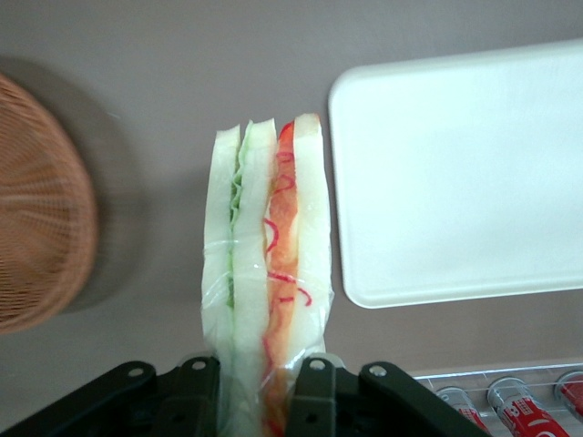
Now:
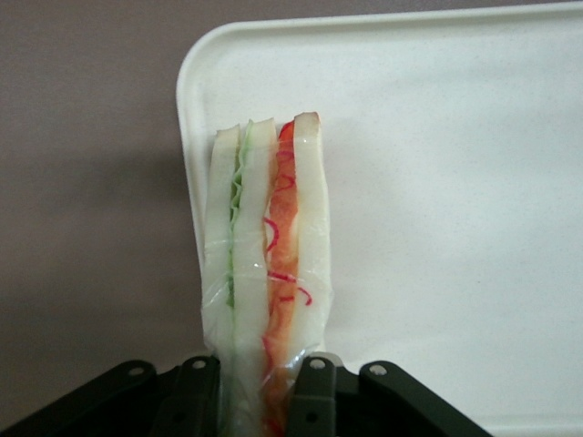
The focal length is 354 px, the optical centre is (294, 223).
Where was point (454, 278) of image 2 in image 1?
[471, 197]
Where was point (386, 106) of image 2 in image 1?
[431, 107]
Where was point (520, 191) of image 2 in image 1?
[503, 147]
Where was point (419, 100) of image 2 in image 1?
[448, 103]
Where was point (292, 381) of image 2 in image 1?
on the gripper
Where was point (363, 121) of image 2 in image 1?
[420, 115]
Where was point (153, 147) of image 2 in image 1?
hidden
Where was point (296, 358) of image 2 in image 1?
moved
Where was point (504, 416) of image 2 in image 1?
[504, 280]
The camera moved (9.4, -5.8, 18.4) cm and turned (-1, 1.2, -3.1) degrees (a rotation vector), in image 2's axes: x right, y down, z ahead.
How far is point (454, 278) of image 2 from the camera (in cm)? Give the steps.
Match in image 1: (471, 197)
Lens distortion: small
Corrected for the turn = (471, 197) rotated by (1, -1.2, 3.1) degrees = (463, 200)
Shift in y = 200 − 278 = -78 px
Pixels from centre = 200 − 223 = -23 px
Depth = (focal length × move down − pixels from centre × move ahead) ÷ shift = (354 × (-5.8) − (-23) × 18.4) ÷ (-78) = (-2053.2 − (-423.2)) ÷ (-78) = -1630 ÷ (-78) = 20.9 cm
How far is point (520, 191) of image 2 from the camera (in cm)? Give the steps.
Match in image 1: (503, 147)
Lens distortion: small
Corrected for the turn = (503, 147) rotated by (1, -1.2, 3.1) degrees = (498, 153)
Shift in y = 153 − 191 = -38 px
Pixels from centre = 153 − 223 = -70 px
Depth = (focal length × move down − pixels from centre × move ahead) ÷ shift = (354 × (-5.8) − (-70) × 18.4) ÷ (-38) = (-2053.2 − (-1288)) ÷ (-38) = -765.2 ÷ (-38) = 20.1 cm
